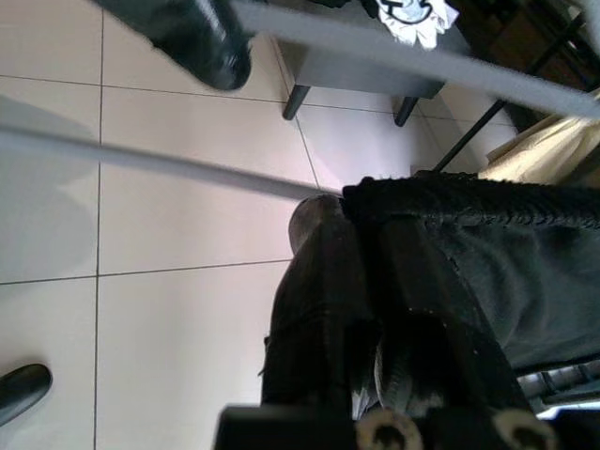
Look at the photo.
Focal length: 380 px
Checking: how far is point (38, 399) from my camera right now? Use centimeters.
approx. 62.3 cm
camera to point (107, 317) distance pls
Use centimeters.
approx. 71.3 cm
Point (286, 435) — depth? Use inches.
approx. 2.0 in
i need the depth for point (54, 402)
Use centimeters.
approx. 62.7 cm
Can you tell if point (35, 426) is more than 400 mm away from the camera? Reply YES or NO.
YES
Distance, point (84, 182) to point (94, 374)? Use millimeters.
approx. 432 mm
